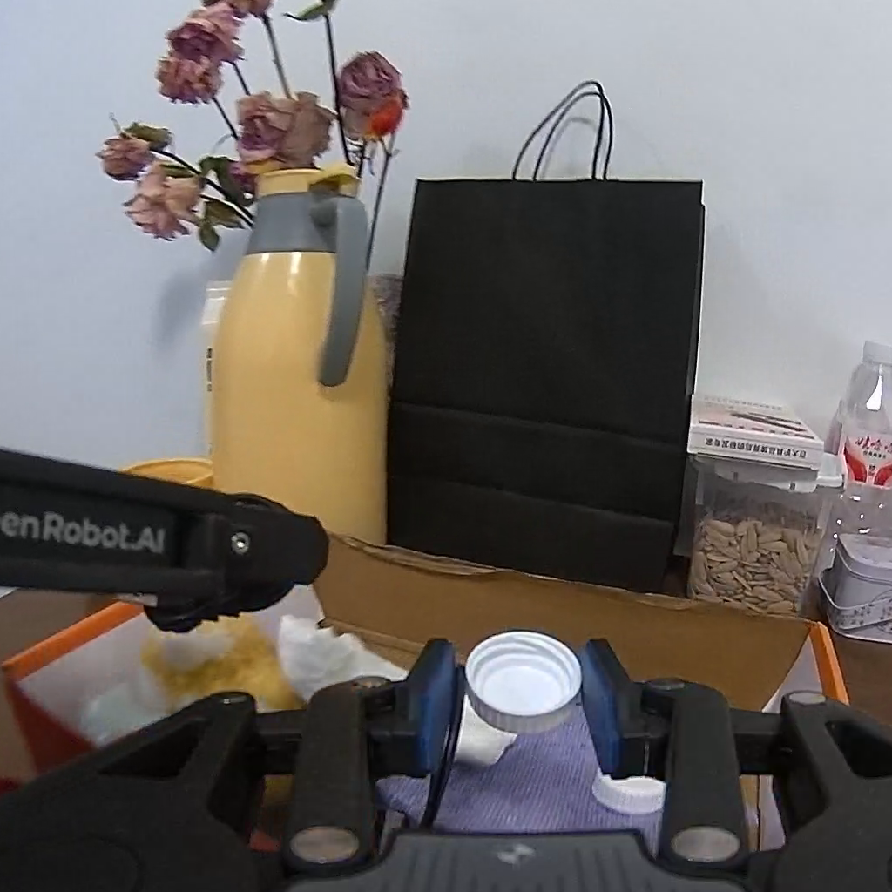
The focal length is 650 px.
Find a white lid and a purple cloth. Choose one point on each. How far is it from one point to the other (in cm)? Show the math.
White lid: pixel (523, 677), depth ≈ 13.3 cm
Purple cloth: pixel (538, 782), depth ≈ 23.6 cm
Offset in the image plane ≈ 7.3 cm
Depth offset = 23.6 − 13.3 = 10.3 cm
Total distance = √(offset in the image plane² + depth offset²) = √(7.3² + 10.3²) = 12.6 cm
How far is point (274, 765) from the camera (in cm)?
8.8
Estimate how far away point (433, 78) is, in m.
0.576
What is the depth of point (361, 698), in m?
0.092
